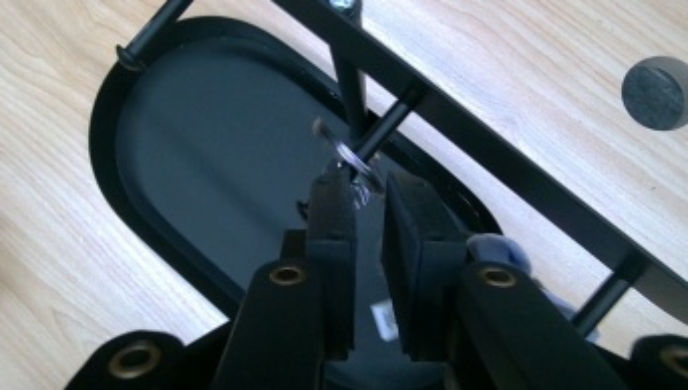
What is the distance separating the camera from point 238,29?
0.30 metres

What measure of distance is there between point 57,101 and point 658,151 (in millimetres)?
418

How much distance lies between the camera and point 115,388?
0.173ft

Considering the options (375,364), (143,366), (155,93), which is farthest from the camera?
(155,93)

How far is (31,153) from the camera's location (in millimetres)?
312

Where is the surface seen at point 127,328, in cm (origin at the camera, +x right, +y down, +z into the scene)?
(-15.0, 9.3, 29.8)

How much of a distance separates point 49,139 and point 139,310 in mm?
143

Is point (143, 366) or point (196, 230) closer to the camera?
point (143, 366)

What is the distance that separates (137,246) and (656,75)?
0.37 metres

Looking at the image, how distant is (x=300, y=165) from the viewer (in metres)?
0.30

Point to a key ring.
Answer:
(349,153)

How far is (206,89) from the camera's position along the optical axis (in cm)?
30.5

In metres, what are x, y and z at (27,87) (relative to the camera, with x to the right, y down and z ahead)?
(-0.236, -0.080, 0.317)

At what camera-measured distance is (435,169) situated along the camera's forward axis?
28.7 centimetres

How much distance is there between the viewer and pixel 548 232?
0.29 metres

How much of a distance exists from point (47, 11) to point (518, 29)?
0.34 m

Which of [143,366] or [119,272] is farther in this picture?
[119,272]

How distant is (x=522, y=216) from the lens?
0.946 ft
